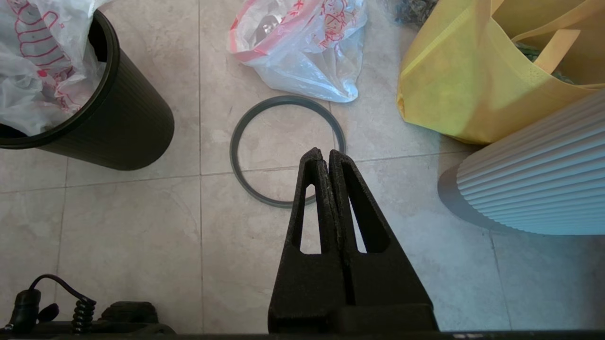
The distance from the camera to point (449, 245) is 633 mm.
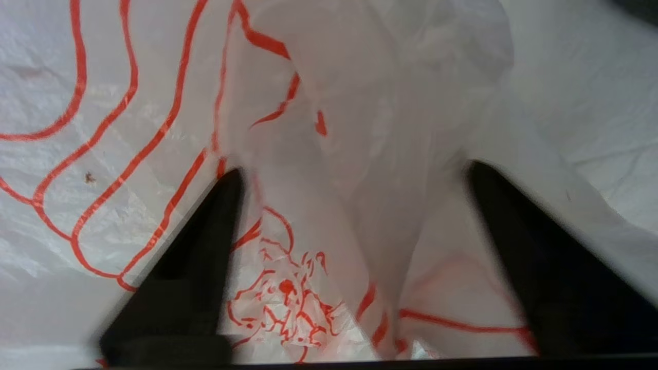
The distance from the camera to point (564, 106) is 177 mm.
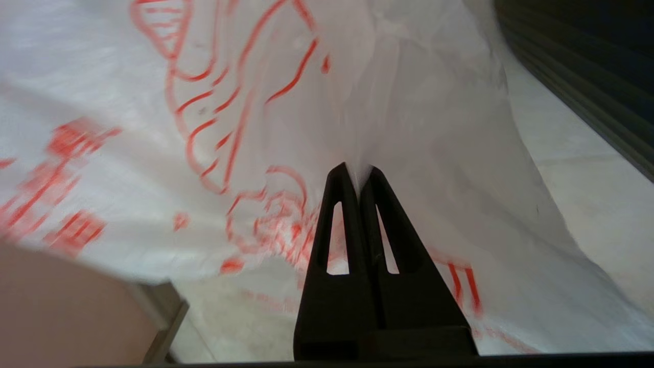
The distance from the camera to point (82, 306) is 327 mm.
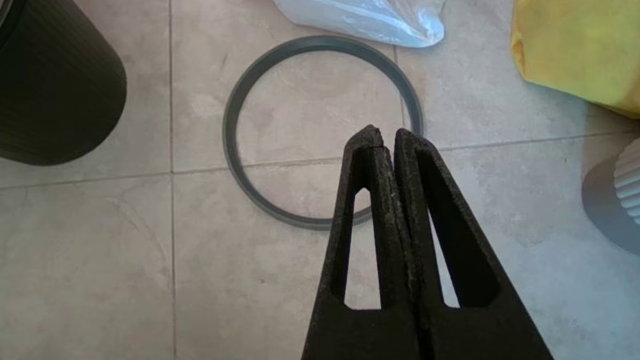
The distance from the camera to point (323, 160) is 677 mm.
